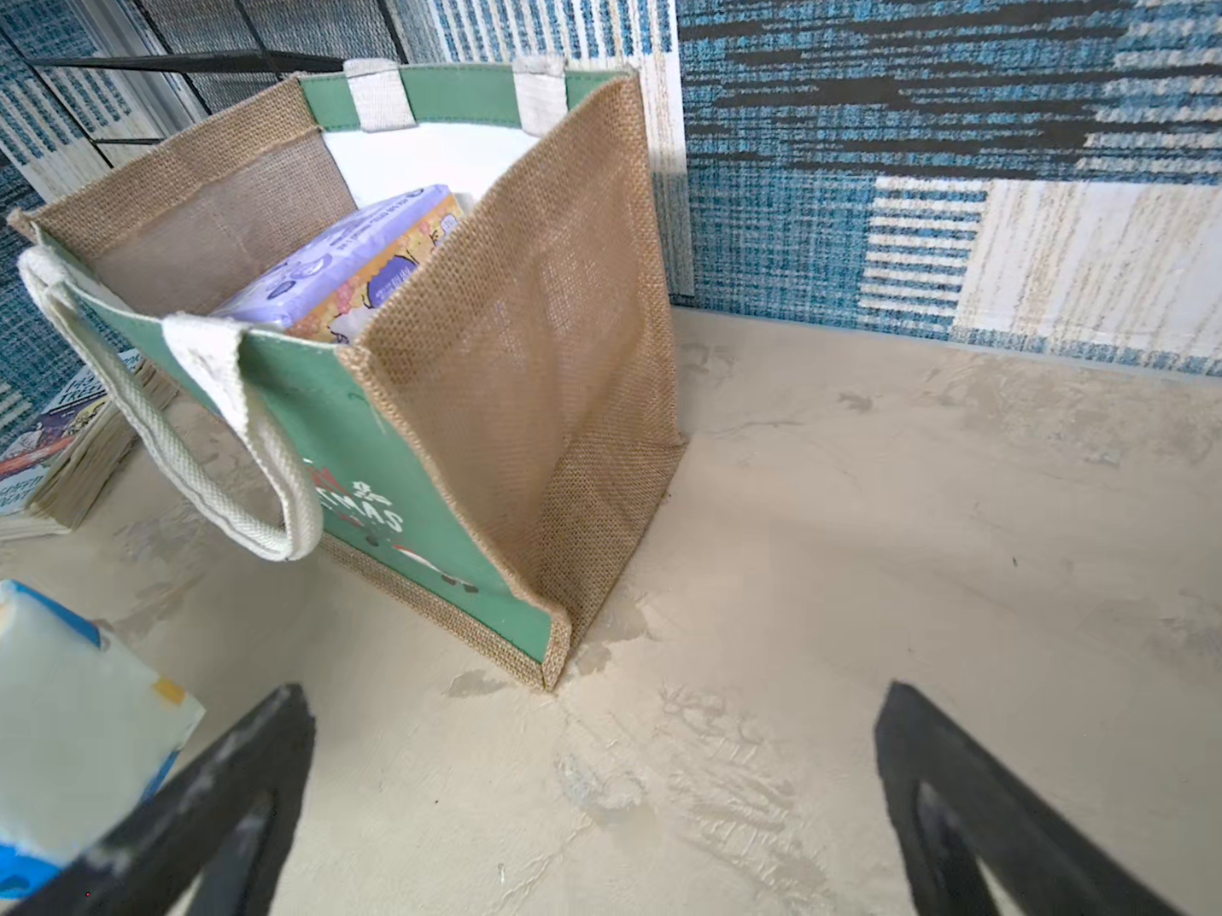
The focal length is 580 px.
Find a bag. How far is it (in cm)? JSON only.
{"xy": [470, 444], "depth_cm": 22.1}
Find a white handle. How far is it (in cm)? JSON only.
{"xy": [202, 341], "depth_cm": 17.7}
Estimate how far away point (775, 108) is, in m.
0.41
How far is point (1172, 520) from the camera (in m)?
0.31
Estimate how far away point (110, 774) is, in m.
0.21
